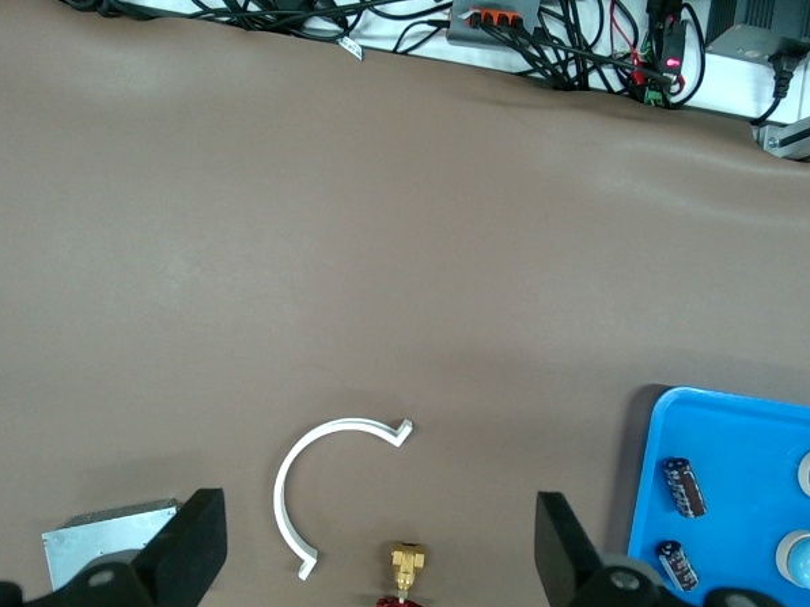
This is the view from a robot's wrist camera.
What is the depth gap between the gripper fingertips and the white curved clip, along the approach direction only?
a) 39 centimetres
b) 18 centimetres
a) 39 centimetres
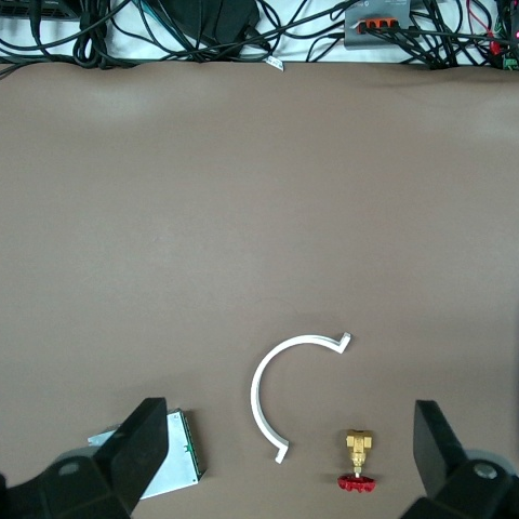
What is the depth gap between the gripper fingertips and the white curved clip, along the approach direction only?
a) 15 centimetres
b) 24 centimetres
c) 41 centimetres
c) 41 centimetres
